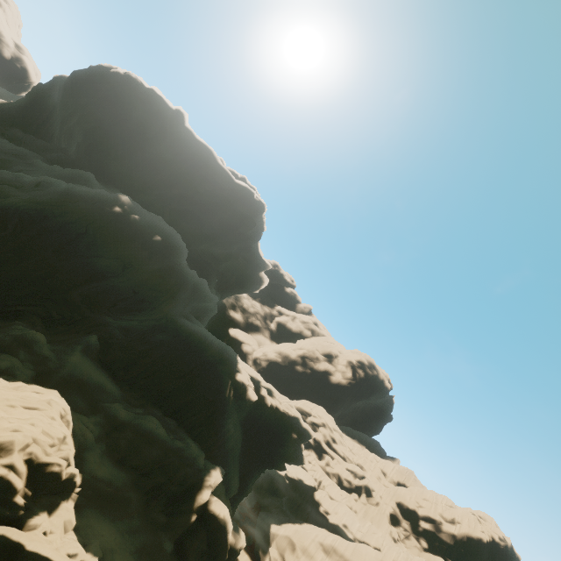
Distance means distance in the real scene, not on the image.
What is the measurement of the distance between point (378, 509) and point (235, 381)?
37.1 metres

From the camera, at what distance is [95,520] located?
15570 millimetres

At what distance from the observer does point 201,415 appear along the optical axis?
2964 cm

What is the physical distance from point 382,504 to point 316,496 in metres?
12.2

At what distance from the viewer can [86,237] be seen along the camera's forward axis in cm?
2464

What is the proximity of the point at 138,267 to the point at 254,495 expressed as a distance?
46265 millimetres

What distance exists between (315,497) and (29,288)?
5024 cm

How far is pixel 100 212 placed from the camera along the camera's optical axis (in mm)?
25109

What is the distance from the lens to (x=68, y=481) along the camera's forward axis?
47.3 ft

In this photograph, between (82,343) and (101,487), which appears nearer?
(101,487)

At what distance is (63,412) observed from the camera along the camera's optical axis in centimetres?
1539

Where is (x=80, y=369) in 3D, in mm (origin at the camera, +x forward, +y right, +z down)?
(21031, -15018, 6671)

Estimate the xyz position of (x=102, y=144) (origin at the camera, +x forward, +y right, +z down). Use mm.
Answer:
(41125, -26024, -19984)

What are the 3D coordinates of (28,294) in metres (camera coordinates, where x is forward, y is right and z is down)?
(24.50, -22.01, 1.19)

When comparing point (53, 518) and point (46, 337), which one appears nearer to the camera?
point (53, 518)

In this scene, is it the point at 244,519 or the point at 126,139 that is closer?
the point at 126,139

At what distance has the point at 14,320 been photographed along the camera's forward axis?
23.7 meters

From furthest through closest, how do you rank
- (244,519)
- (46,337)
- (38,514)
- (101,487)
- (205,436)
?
(244,519) > (205,436) > (46,337) > (101,487) > (38,514)

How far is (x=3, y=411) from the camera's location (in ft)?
40.9

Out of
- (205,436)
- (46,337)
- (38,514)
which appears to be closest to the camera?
(38,514)

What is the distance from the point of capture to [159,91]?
45594mm

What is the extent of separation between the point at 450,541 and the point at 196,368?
167ft

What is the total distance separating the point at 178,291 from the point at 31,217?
13.6 m
